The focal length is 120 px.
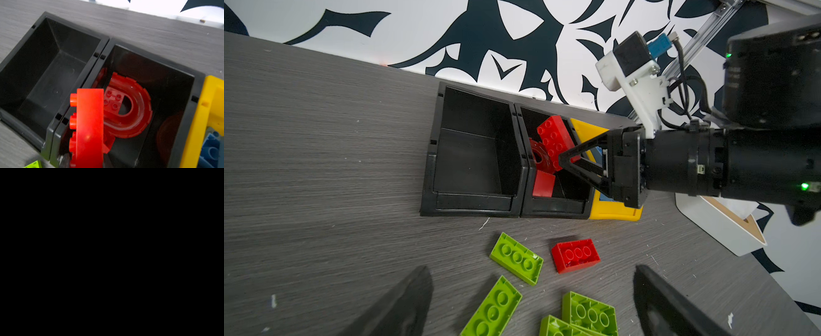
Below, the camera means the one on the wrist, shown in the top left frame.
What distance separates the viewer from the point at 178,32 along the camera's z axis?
30.1 cm

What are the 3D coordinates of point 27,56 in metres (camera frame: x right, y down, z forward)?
(-0.137, -0.043, 0.169)

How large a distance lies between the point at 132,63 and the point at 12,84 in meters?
0.191

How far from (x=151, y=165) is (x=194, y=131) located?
56mm

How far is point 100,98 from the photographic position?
0.081 m

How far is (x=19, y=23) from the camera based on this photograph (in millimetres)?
276

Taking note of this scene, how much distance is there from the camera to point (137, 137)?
196 millimetres

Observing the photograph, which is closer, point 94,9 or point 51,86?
point 51,86

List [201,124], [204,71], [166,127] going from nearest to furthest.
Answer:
1. [201,124]
2. [166,127]
3. [204,71]

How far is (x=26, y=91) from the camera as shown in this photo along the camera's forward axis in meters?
0.192

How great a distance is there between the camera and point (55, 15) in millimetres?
182

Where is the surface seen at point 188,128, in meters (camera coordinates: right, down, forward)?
(0.074, 0.043, 0.135)

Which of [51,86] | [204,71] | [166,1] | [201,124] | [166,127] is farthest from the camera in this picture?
[166,1]

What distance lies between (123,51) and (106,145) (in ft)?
0.391

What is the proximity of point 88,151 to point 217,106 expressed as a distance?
0.177 metres

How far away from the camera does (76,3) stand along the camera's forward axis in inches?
12.45

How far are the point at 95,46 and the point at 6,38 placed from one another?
0.251 metres

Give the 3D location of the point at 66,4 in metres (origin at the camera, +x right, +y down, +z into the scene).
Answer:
(-0.126, -0.203, 0.313)

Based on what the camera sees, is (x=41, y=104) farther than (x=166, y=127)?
Yes

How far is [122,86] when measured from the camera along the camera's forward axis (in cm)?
21.2

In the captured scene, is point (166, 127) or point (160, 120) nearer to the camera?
point (166, 127)

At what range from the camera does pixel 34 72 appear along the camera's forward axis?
19.7cm

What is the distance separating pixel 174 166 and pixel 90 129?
0.306ft
